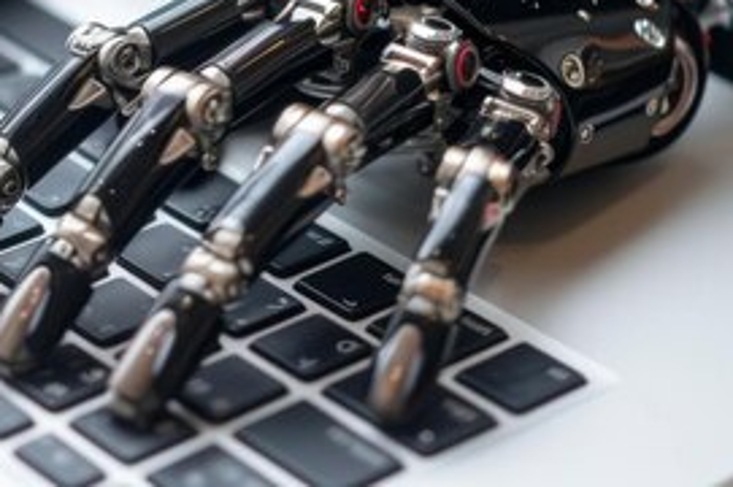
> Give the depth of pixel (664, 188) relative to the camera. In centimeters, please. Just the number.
39
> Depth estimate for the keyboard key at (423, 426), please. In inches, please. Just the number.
14
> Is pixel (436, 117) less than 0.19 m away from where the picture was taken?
no
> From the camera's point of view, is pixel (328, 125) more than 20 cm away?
yes
